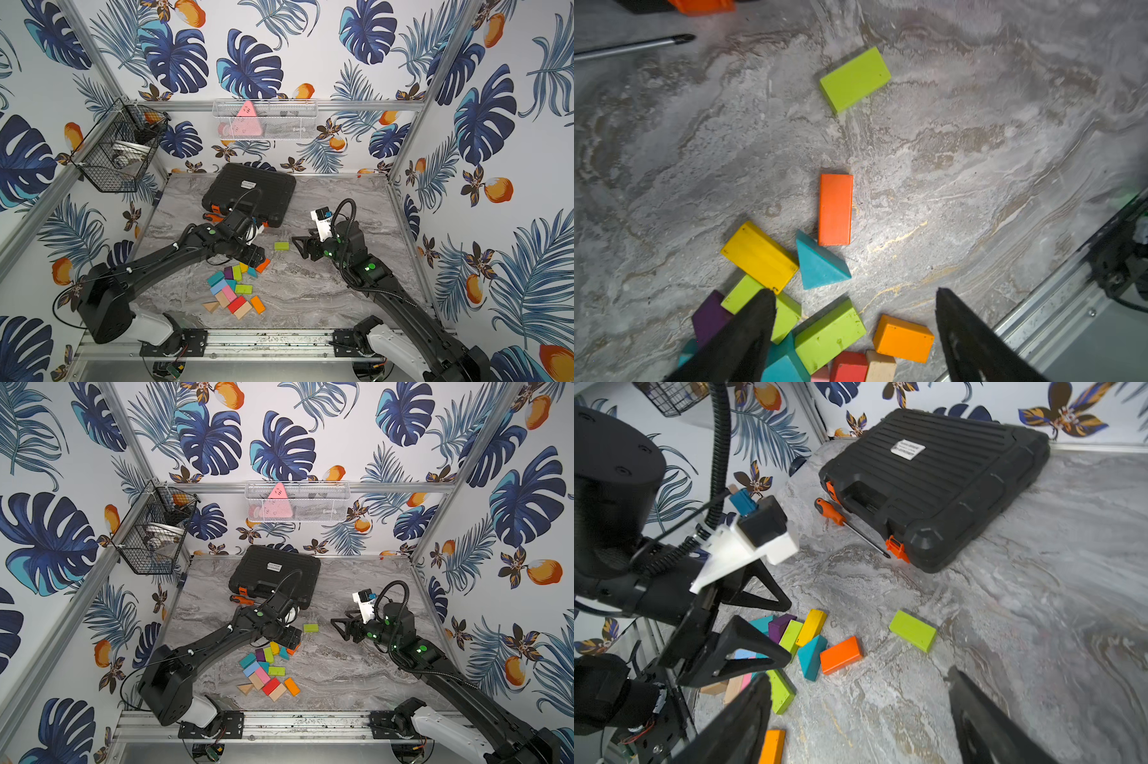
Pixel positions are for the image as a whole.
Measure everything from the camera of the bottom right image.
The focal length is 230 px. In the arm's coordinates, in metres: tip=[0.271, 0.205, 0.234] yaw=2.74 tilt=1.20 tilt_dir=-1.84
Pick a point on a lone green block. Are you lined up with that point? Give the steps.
Lone green block: at (913, 630)
Going straight down, the gripper lands at: (929, 736)
Offset right in the image ≈ -0.001 m
Offset up in the image ≈ 0.109 m
Image right, in the arm's axes = (cos(yaw), sin(yaw)) = (cos(2.74), sin(2.74)) = (-0.920, 0.391)
Image up, in the arm's axes = (-sin(yaw), cos(yaw)) = (-0.391, -0.920)
Move = offset right × image right + offset up × image up = -0.001 × (-0.920, 0.391) + 0.109 × (-0.391, -0.920) = (-0.042, -0.101) m
Target = tip + move = (0.271, 0.205) + (-0.042, -0.101) = (0.229, 0.104) m
Length of the move = √((-0.042)² + (-0.101)²) = 0.109 m
Lined up (within 0.02 m)? 0.109 ≥ 0.02, so no
